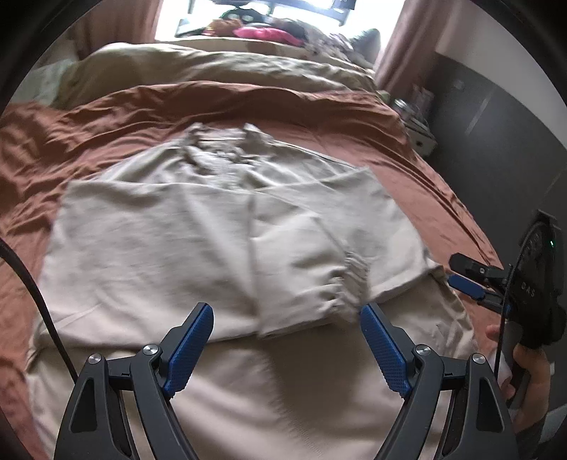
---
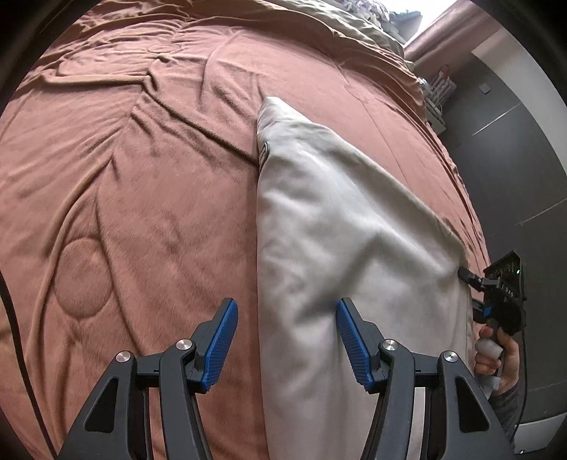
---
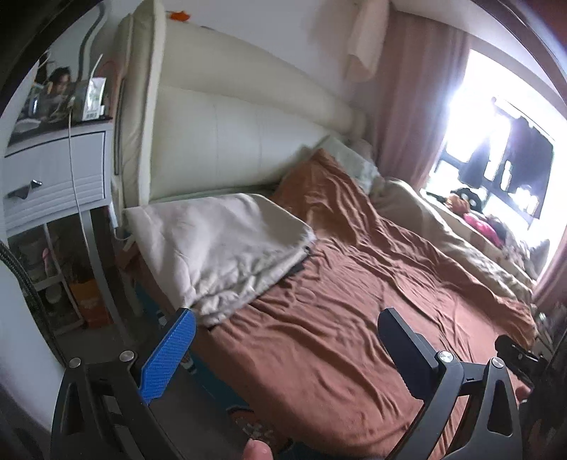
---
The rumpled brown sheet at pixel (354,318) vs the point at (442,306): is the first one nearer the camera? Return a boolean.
true
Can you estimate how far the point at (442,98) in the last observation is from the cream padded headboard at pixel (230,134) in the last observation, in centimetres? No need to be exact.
roughly 157 cm
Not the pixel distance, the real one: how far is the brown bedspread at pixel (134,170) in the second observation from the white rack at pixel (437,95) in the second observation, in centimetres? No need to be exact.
I'd say 188 cm.
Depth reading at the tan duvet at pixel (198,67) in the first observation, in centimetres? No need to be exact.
Its depth is about 57 cm.
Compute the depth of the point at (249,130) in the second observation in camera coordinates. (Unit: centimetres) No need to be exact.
That's 20 cm.
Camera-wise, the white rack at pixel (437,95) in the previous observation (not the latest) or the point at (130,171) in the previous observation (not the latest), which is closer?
The point at (130,171) in the previous observation (not the latest), it seems.
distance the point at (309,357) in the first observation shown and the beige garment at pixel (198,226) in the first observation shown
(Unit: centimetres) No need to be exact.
The distance is about 21 cm.
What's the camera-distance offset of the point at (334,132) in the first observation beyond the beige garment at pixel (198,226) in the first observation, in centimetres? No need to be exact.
That's about 30 cm.
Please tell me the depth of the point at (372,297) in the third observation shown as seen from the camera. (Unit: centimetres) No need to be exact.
Looks like 58 cm.
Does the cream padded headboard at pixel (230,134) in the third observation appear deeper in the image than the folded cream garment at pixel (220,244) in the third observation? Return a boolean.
true
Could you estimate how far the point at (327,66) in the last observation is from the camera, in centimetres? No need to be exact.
I'd say 98 cm.
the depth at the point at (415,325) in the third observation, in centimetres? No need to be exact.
It's roughly 52 cm from the lens.
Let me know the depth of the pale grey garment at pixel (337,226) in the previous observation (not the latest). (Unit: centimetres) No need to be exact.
14 cm or so.
